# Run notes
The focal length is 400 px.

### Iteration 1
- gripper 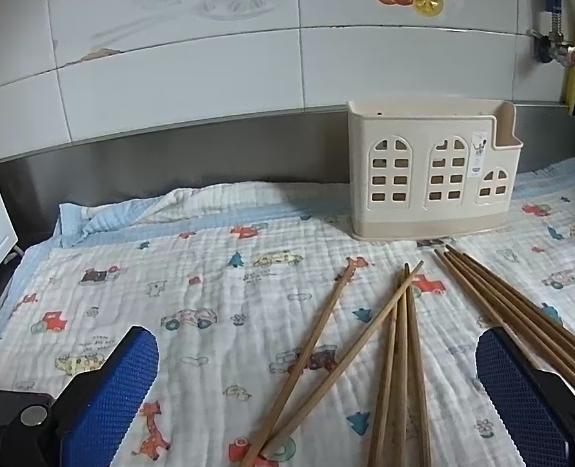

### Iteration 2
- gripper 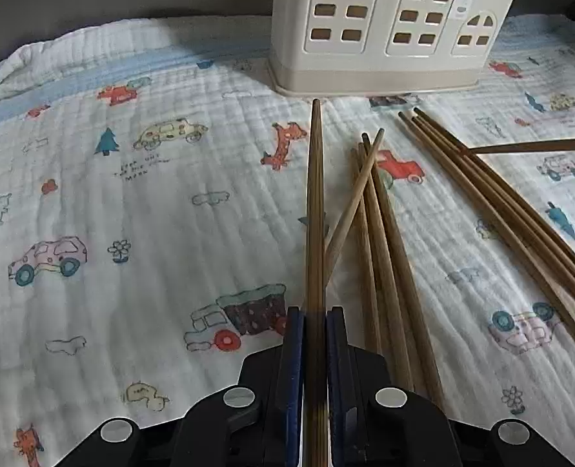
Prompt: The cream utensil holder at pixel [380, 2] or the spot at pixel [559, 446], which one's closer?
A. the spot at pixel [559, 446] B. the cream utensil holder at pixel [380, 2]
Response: A

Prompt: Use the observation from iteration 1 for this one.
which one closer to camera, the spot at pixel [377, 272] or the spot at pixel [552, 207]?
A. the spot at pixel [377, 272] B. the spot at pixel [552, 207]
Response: A

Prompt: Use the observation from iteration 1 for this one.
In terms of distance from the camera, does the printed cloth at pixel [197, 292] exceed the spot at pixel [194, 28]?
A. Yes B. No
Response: B

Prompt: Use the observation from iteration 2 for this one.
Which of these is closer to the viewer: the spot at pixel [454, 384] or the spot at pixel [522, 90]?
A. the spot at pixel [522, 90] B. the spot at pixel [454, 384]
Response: B

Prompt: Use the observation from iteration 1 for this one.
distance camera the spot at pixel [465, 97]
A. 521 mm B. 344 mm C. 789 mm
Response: A

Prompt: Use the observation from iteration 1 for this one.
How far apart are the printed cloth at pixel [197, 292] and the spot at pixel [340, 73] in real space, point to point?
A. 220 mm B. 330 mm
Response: B

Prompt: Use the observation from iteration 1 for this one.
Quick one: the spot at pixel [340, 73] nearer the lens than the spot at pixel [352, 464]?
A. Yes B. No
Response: B

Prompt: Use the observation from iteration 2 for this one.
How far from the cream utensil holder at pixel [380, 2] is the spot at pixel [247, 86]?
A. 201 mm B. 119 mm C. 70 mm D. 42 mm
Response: B

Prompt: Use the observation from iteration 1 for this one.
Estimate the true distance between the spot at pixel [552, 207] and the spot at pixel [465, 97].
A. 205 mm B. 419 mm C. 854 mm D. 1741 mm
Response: A

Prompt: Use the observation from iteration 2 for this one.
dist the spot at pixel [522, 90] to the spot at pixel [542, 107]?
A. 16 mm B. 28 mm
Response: B

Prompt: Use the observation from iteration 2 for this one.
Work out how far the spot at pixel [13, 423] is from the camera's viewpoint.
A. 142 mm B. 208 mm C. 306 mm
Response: A

